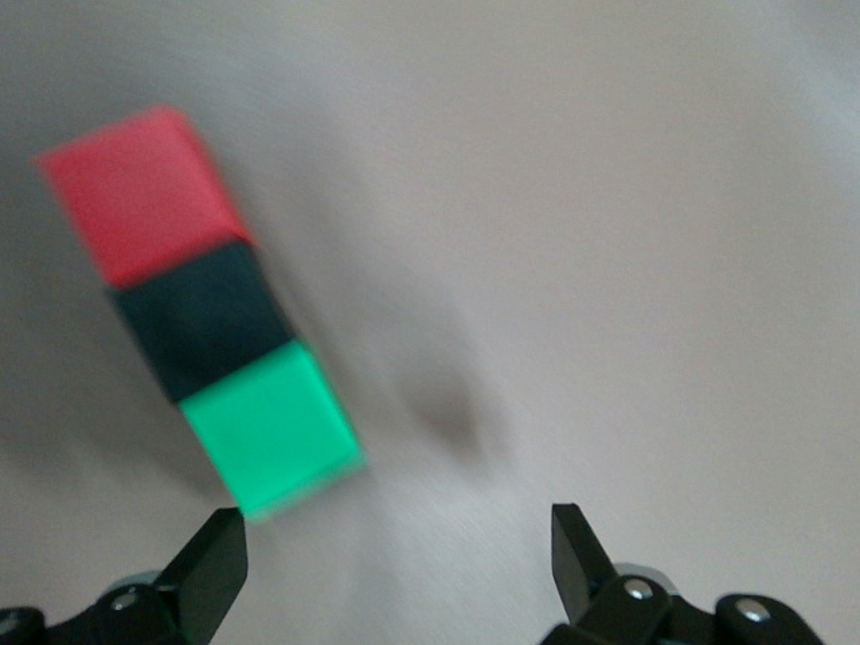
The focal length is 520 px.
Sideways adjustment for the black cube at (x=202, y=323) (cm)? Left: 4.7 centimetres
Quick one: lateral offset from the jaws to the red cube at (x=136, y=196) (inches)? Left: 2.5 inches
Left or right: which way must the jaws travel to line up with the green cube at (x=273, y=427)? Left
